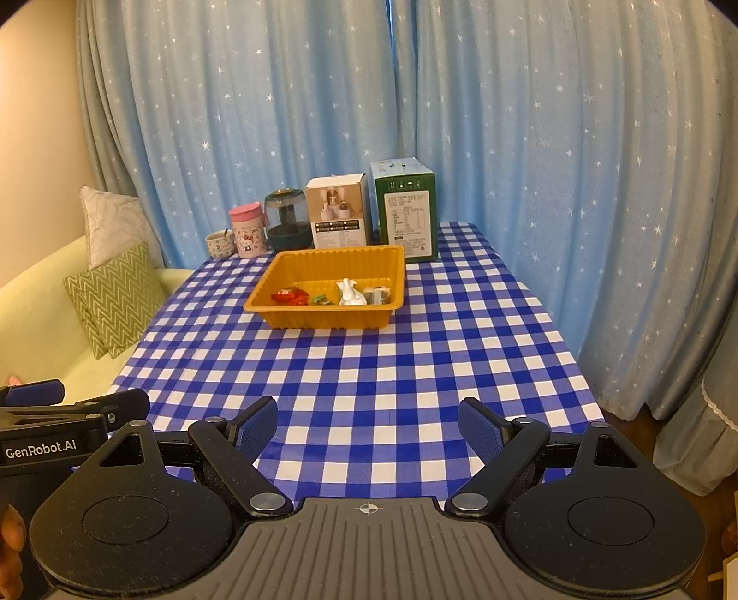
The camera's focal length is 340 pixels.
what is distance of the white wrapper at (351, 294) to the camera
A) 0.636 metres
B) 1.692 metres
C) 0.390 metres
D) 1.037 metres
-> A
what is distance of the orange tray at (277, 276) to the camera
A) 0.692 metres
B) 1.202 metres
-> A
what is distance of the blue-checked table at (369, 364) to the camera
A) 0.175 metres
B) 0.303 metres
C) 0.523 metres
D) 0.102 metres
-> C
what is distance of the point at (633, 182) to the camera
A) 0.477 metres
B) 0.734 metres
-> B
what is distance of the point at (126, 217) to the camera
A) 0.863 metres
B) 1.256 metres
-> B
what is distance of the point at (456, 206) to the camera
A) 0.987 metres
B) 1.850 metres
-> A
